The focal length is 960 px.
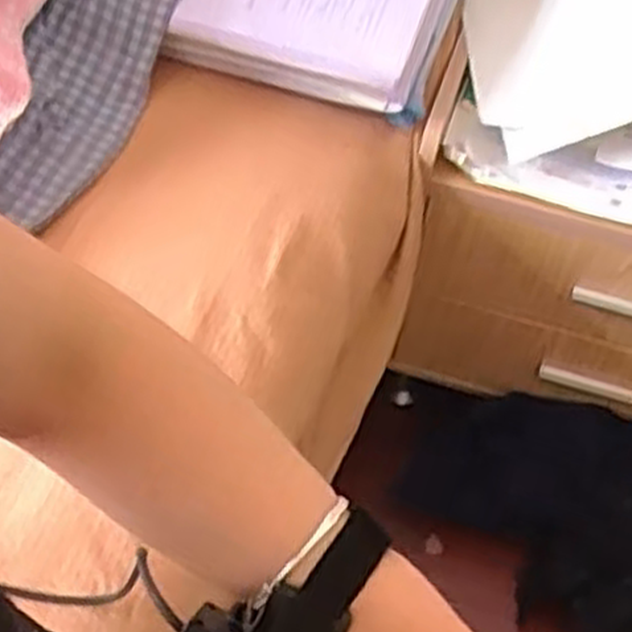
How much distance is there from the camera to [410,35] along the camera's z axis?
3.138 ft

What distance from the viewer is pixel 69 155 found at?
2.810ft

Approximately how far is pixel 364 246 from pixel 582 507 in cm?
53.2

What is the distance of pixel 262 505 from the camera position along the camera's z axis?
0.406m

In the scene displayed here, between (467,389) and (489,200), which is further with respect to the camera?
(467,389)

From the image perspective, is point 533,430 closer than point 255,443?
No

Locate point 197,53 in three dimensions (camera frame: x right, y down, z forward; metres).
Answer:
(-0.115, -0.256, 0.927)

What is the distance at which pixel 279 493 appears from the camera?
16.10 inches

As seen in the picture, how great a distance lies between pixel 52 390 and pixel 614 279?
0.743 metres

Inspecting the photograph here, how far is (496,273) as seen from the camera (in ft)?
3.419

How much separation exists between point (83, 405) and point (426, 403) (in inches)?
38.25

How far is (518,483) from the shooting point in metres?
1.256

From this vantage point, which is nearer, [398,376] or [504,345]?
[504,345]

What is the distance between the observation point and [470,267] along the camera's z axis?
104.9 centimetres

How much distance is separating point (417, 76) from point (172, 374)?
24.61 inches

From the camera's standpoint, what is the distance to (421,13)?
0.960 m

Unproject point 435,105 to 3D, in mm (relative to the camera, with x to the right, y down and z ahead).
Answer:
(121, -213, 960)

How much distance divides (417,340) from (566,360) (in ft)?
0.586

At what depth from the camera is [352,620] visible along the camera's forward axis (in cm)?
40.1

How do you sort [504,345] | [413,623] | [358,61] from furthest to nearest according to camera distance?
1. [504,345]
2. [358,61]
3. [413,623]

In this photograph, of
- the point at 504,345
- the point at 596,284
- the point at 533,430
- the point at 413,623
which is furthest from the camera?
the point at 533,430

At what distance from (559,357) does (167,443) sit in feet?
2.650

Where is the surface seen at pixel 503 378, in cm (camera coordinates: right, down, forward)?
(23.2, 7.8, 118.9)
